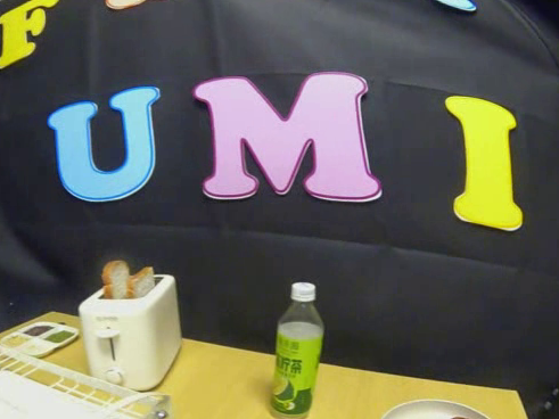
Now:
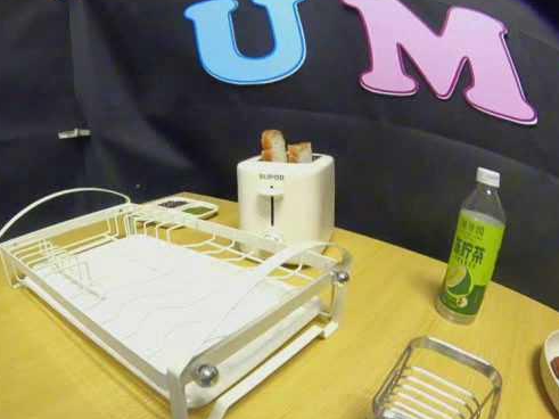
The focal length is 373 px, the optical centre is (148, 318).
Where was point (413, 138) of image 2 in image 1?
[253, 240]
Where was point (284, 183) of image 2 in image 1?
[119, 324]
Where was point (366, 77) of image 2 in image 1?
[208, 184]
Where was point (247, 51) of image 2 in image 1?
[101, 164]
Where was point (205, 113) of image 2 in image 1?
[66, 232]
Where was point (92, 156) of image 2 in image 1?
out of view
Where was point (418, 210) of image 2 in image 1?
[261, 309]
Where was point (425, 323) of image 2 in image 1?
out of view
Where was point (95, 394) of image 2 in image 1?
out of view
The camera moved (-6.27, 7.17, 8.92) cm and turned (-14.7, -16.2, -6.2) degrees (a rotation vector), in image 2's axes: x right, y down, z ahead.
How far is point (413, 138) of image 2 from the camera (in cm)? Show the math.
In image 1: (253, 240)
Lens distortion: too large to triangulate
Depth ~ 46.4 cm
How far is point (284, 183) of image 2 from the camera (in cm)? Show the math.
In image 1: (119, 324)
Lens distortion: too large to triangulate
Depth ~ 43.7 cm
